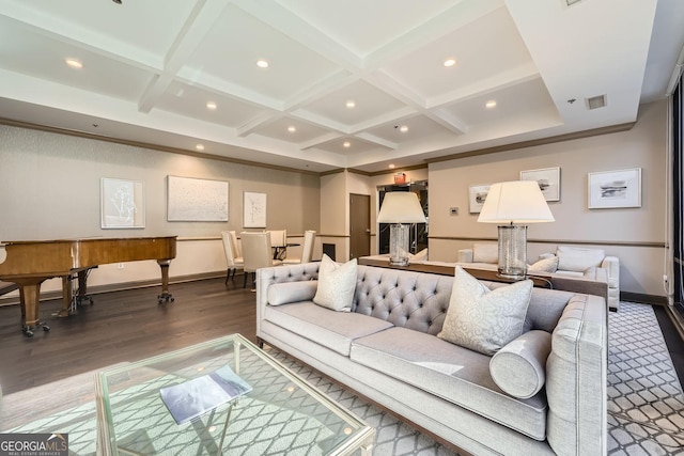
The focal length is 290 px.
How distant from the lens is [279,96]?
162 inches

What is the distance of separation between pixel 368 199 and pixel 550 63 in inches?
222

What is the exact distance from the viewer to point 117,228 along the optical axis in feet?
16.3

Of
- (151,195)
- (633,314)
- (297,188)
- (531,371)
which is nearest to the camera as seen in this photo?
(531,371)

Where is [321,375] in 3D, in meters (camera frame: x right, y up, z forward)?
(-0.16, -1.10, 2.15)

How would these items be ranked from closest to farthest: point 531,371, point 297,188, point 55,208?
point 531,371, point 55,208, point 297,188

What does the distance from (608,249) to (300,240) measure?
6154 mm

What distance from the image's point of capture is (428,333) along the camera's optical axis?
6.36ft

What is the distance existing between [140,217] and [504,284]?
575cm

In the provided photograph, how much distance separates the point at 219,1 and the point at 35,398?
9.97 feet

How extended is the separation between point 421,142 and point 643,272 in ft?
13.3

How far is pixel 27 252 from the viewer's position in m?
2.84

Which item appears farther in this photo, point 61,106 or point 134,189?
point 134,189

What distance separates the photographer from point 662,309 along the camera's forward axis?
12.8ft

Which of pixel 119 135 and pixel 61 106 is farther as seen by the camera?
pixel 119 135

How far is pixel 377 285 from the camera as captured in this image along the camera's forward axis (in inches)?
96.1

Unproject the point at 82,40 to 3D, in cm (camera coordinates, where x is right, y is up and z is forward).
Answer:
(-242, 176, 271)

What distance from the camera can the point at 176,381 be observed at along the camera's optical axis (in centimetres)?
156

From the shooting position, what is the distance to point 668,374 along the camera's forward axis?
2193 millimetres

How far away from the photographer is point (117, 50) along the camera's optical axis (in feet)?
9.47

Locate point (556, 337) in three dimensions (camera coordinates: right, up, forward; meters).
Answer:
(0.81, -0.42, 1.10)

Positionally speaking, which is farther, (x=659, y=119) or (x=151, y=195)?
(x=151, y=195)

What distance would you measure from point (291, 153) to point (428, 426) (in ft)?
18.8
